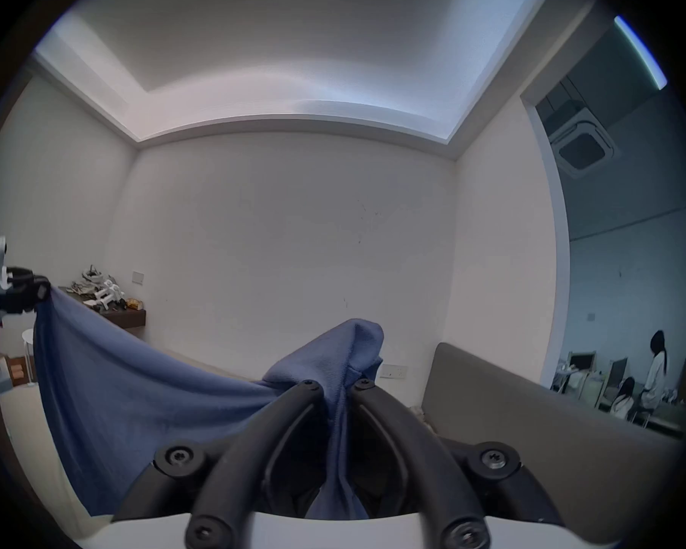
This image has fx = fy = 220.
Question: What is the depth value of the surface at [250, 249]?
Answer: 4.4 ft

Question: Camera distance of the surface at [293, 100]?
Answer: 4.4 ft

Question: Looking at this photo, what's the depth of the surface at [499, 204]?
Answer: 3.0 ft

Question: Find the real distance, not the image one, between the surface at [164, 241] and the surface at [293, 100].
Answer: 5.1 ft

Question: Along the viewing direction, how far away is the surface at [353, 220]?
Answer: 4.5 ft

